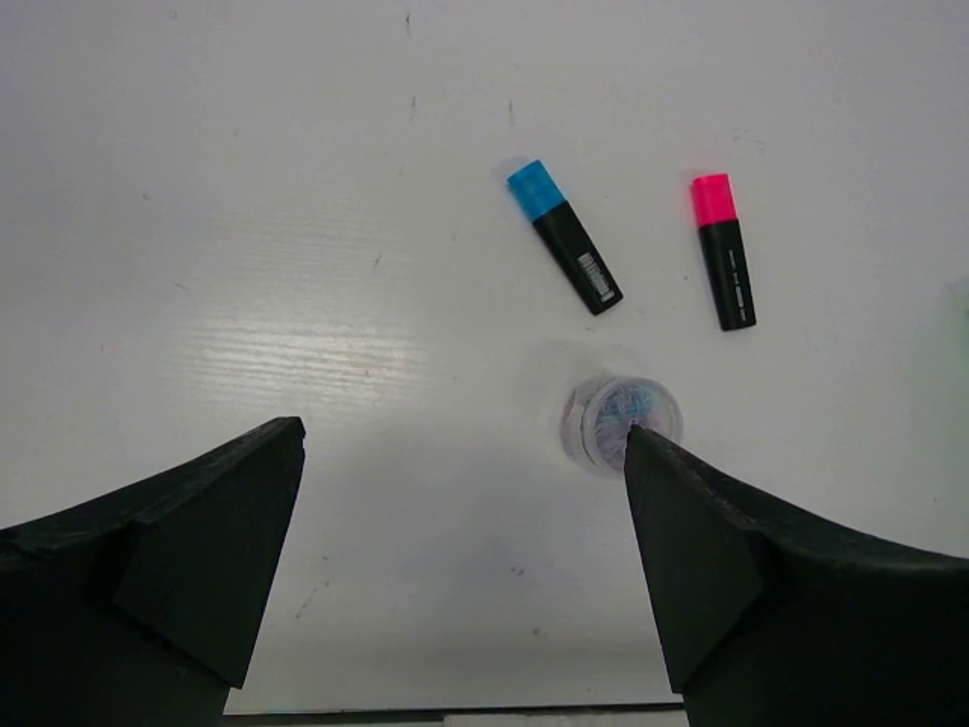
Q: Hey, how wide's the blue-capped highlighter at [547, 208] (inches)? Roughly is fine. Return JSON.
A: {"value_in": 1}
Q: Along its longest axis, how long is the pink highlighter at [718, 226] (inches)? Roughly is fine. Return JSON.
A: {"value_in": 4}
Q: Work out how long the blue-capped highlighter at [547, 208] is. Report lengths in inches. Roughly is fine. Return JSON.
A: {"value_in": 4}
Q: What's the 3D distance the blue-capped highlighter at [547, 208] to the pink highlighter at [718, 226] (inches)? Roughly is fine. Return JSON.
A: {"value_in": 5}
